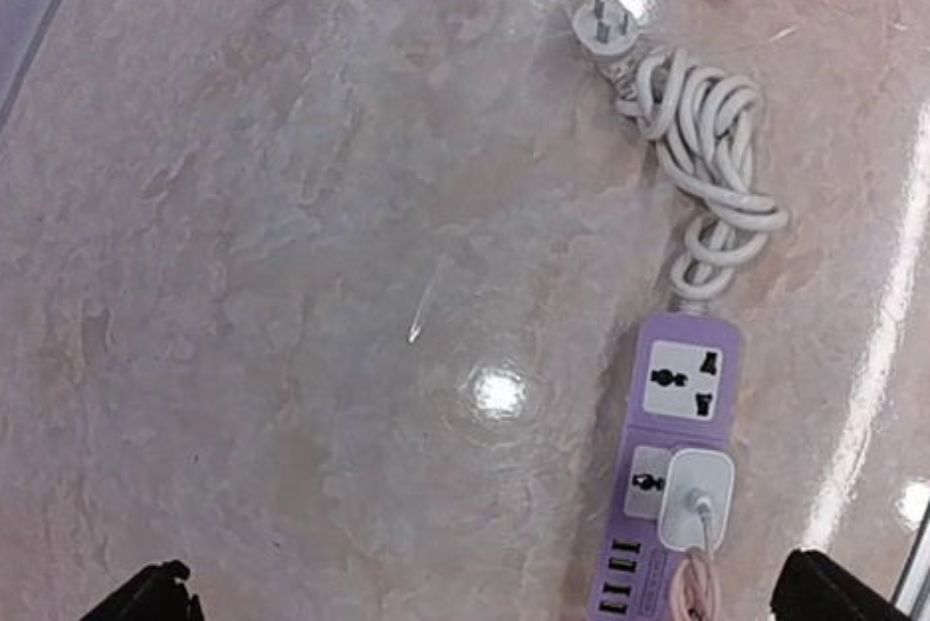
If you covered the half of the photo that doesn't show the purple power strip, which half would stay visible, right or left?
Right
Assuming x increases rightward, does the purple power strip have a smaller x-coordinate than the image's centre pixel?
No
